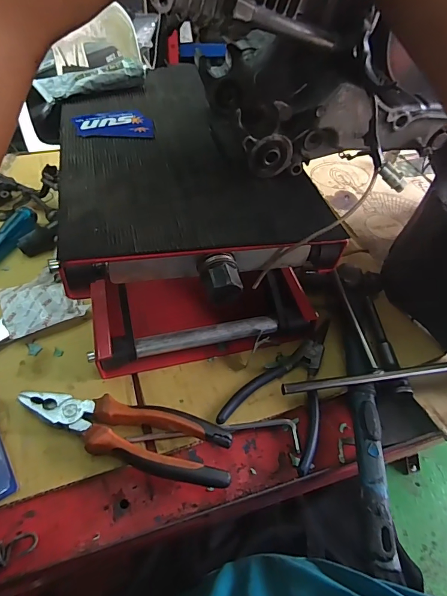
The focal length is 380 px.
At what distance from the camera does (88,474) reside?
1.058 feet

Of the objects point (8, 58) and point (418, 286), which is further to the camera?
point (418, 286)

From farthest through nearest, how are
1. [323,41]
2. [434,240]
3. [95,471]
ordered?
[434,240] > [95,471] > [323,41]

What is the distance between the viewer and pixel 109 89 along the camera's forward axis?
1.402 ft

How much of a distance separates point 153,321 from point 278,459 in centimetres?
18.7

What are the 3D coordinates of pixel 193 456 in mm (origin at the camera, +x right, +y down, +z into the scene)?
(-27, 143, 341)

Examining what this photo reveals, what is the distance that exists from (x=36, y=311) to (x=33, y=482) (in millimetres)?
174

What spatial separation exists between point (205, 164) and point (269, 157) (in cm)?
6.2

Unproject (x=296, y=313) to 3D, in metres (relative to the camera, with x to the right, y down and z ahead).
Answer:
(0.078, 0.016, 0.406)

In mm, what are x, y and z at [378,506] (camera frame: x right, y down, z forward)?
(124, 167, 303)

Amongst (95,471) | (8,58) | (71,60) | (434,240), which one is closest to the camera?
(8,58)

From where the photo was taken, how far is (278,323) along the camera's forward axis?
40.6cm

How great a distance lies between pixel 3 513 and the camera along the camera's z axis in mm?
305

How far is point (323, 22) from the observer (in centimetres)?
30.3

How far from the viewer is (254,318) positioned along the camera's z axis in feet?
1.342

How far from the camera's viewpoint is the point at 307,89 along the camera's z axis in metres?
0.321

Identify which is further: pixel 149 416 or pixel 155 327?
pixel 155 327

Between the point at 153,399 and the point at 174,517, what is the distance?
0.104m

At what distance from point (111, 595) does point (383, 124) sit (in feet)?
3.039

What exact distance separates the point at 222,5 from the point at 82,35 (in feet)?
3.529

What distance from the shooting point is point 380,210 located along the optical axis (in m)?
0.599

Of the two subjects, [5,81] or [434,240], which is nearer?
[5,81]

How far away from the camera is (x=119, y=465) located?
12.95 inches
